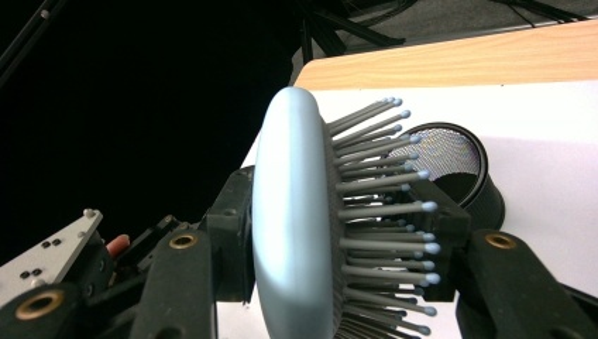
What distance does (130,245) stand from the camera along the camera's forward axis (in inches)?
9.78

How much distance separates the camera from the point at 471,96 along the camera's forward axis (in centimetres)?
36.4

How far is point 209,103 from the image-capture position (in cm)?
131.9

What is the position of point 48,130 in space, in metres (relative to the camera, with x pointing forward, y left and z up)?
(0.914, 0.751, 0.114)

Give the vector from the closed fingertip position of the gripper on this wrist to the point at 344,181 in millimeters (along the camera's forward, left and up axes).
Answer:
(-22, -5, 3)

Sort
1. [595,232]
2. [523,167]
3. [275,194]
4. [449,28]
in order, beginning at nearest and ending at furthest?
[275,194] < [595,232] < [523,167] < [449,28]

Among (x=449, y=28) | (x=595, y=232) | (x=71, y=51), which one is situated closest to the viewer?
(x=595, y=232)

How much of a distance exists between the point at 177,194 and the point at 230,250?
4.257 feet

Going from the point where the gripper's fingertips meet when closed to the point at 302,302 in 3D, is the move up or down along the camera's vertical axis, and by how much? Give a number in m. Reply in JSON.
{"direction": "down", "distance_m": 0.022}

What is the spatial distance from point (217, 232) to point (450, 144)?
0.835 ft

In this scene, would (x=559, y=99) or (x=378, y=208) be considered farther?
(x=559, y=99)

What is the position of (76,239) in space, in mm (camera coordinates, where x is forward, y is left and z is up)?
(189, 138, -44)

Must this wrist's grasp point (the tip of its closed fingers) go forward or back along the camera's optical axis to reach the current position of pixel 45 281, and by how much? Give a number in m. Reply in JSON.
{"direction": "forward", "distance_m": 0.057}

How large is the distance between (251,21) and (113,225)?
103.5 centimetres

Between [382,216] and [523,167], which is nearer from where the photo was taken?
[382,216]

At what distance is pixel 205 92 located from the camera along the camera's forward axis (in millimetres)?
1294

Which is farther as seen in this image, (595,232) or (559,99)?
(559,99)

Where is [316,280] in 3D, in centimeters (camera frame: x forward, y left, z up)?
(6.6, -0.4, -2.4)

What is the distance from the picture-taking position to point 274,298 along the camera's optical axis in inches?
2.61

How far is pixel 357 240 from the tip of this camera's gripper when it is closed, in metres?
0.036

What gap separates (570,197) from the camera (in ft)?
0.862

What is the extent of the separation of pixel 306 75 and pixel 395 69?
211mm

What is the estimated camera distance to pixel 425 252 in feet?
0.250

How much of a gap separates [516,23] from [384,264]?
1.395 metres

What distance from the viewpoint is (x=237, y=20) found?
134.7 centimetres

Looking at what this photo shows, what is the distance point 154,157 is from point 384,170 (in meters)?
1.232

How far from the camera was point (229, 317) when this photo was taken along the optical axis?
0.444 metres
